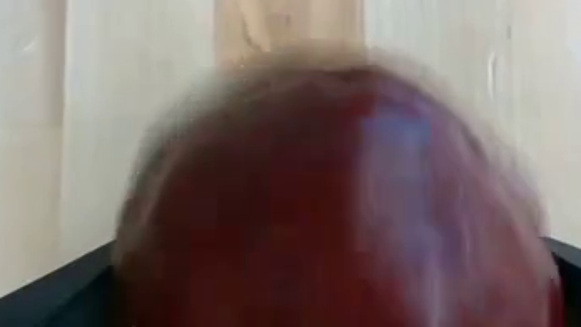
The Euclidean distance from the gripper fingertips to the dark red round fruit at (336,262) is 4.2 centimeters.
